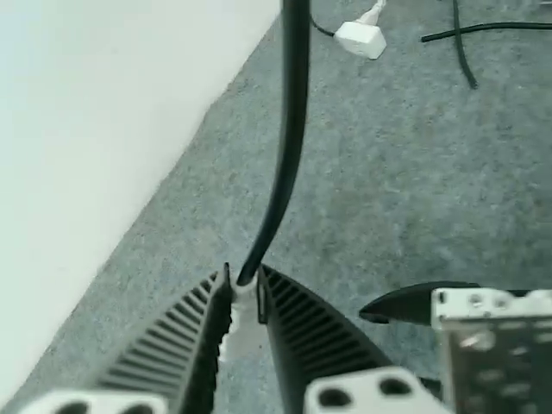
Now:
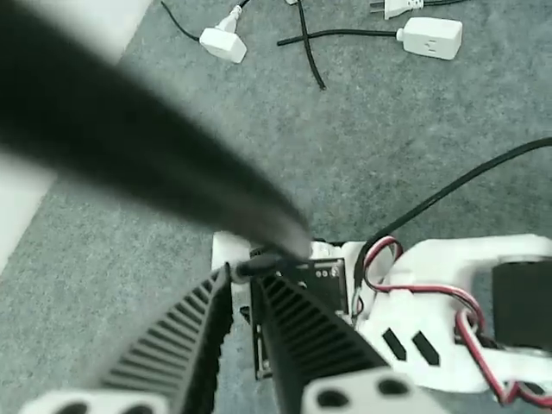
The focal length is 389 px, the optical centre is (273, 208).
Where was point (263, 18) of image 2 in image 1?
[408, 14]
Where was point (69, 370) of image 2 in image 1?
hidden
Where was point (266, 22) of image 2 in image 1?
[411, 18]
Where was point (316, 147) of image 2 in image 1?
[460, 151]
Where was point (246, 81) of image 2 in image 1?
[381, 77]
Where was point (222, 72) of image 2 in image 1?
[356, 68]
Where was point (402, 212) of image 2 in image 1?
out of view
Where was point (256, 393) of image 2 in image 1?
out of view
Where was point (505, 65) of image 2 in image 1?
out of view
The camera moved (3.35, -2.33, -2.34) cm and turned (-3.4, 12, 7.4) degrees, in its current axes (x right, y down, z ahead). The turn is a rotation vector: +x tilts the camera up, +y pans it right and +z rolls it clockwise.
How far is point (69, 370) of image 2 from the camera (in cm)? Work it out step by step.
Match in image 1: hidden, so can't triangulate
Estimated depth: about 35.8 cm
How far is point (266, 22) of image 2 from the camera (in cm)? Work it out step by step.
Match in image 1: (411, 18)
Lens distortion: small
With the camera's turn undone = (411, 18) rotated by (3.4, -12, -7.4) degrees = (301, -13)
Shift in x = 301 - 266 = 35 px
Pixels from centre = 301 - 273 = 28 px
Depth = (focal length * move right - pixels from centre * move ahead) / shift = (389 * 3.35 - 28 * (-2.34)) / 35 = (1303.15 - (-65.52)) / 35 = 1368.67 / 35 = 39.1 cm
